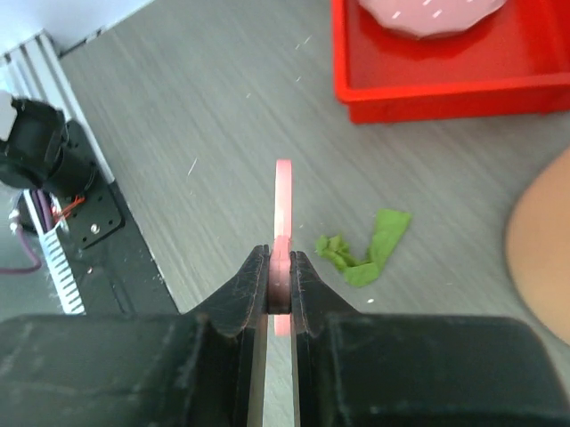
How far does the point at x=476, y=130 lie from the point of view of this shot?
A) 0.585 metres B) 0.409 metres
B
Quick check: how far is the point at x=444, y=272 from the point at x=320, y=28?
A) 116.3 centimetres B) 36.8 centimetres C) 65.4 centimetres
B
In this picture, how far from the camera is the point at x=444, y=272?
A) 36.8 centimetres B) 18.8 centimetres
A
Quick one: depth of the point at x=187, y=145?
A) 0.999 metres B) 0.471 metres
B
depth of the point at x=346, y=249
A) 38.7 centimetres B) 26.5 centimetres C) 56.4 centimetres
A
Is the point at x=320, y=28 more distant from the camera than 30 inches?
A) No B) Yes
A
